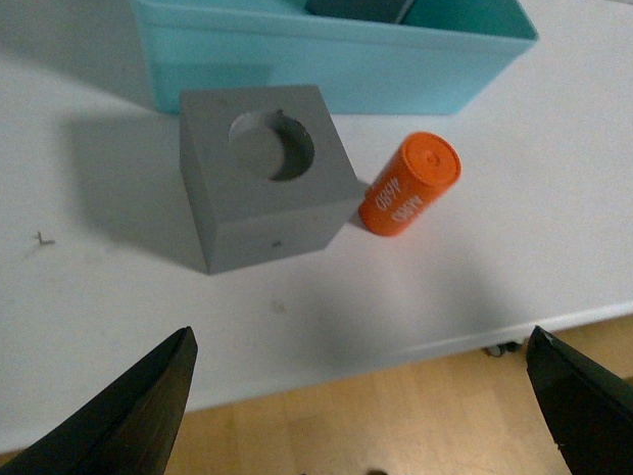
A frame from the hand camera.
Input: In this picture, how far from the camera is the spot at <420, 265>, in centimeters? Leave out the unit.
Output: 33.0
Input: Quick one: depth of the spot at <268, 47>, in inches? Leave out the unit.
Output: 10.6
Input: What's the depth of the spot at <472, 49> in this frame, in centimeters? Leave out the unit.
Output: 31.6
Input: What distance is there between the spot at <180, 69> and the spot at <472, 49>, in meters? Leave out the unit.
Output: 0.218
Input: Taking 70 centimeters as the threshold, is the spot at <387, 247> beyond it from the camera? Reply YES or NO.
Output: NO
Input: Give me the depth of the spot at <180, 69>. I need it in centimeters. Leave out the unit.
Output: 27.4
